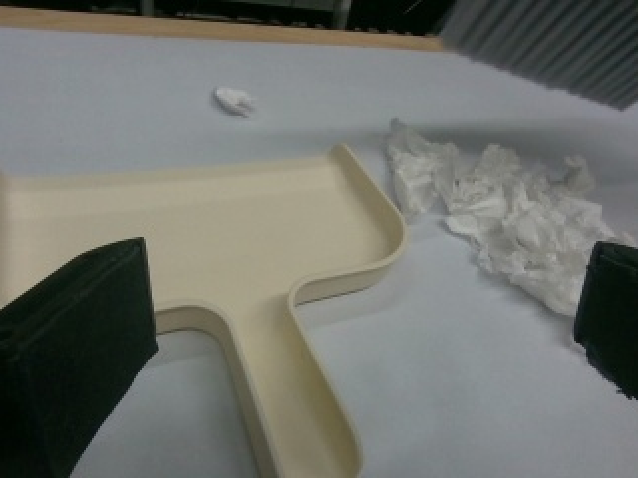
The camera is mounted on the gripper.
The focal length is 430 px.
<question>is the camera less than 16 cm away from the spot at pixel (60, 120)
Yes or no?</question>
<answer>No.</answer>
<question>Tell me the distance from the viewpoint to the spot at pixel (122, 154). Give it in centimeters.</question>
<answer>Approximately 23.1 cm.</answer>
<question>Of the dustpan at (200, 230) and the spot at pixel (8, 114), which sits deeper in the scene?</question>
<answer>The spot at pixel (8, 114).</answer>
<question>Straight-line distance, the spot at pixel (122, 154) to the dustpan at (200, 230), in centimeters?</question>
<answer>Approximately 7.1 cm.</answer>
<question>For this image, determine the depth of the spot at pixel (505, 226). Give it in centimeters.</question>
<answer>Approximately 22.9 cm.</answer>
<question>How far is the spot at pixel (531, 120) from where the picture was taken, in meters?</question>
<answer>Approximately 0.389 m.</answer>
